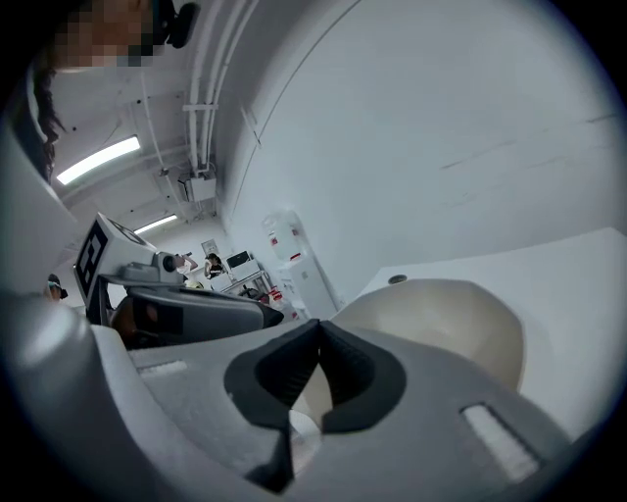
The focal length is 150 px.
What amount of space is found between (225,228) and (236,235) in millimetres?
1228

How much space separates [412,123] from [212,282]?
3.044 meters

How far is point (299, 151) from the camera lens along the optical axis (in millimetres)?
1094

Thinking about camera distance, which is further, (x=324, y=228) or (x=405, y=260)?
(x=324, y=228)

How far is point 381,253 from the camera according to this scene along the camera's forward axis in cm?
91.2

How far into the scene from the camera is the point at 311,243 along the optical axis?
1.415m

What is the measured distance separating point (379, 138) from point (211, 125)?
7.312ft

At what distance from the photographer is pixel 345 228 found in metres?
1.061

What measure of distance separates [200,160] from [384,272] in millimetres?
3144

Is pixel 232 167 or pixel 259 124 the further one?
pixel 232 167

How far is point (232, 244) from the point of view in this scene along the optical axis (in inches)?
167.12

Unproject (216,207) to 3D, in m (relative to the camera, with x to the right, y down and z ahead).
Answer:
(-3.157, -1.253, 4.198)

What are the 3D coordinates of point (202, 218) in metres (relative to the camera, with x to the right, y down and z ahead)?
(-3.790, -0.954, 4.303)

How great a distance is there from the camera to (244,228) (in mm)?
2777

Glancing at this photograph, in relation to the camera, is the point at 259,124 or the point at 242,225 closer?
the point at 259,124

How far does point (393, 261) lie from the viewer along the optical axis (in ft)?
2.846

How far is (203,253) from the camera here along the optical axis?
4.160 meters
